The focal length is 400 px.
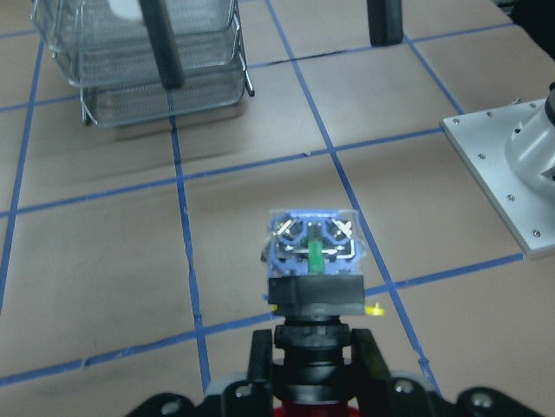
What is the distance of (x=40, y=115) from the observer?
695 mm

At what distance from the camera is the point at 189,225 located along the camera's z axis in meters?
0.564

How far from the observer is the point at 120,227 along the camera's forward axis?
22.16 inches

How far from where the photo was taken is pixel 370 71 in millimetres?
757

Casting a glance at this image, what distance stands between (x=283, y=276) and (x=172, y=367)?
0.369m

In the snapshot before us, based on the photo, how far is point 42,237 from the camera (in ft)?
1.819

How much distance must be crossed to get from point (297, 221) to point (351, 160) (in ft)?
1.634

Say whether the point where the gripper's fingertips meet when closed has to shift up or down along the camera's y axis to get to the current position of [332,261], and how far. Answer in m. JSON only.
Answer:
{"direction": "up", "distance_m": 0.039}

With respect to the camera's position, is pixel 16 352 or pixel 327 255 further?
pixel 16 352

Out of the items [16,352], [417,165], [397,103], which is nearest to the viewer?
[16,352]

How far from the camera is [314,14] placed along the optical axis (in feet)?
2.852

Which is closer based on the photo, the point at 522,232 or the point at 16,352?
the point at 16,352

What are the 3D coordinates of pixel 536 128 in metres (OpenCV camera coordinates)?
(0.355, -0.113, 0.556)

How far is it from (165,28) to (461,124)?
56.5cm

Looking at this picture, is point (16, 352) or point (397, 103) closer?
point (16, 352)

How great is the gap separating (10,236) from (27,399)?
22.9 cm

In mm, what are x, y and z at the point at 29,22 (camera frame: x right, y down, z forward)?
(-541, -405, 862)

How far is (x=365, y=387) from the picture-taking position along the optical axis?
127mm

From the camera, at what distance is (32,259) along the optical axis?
53.5cm

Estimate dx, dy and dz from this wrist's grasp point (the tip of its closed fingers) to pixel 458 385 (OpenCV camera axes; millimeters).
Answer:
(183, 135, 281)

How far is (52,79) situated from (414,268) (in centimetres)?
71.8

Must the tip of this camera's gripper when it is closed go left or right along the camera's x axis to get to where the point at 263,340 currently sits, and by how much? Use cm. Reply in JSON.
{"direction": "left", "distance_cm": 1.9}

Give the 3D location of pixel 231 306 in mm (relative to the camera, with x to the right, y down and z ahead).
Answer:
(-60, 118, 496)

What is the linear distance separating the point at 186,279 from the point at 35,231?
23.3 cm

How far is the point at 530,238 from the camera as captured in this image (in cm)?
53.3

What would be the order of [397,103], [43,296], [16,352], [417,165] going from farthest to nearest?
[397,103] > [417,165] > [43,296] > [16,352]

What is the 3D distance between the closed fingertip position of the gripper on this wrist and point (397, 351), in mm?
343
